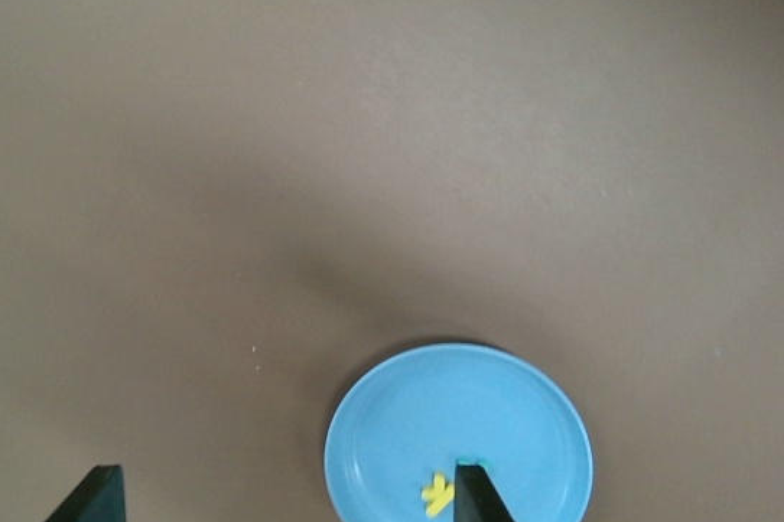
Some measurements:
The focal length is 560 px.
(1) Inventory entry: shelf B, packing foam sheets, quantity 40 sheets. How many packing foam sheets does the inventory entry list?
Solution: The entry lists 40 sheets.
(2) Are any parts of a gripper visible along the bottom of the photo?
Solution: Yes, two dark gripper fingers show at the bottom edge.
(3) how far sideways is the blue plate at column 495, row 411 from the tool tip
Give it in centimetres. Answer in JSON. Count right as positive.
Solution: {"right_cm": 13.9}
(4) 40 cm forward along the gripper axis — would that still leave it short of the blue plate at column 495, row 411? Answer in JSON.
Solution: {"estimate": false}
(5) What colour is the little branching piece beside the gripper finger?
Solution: Bright yellow.
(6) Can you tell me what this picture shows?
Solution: A blue round plate with a small yellow piece and a bit of something teal on it sits on a plain brownish surface, with two dark gripper fingers at the bottom edge.
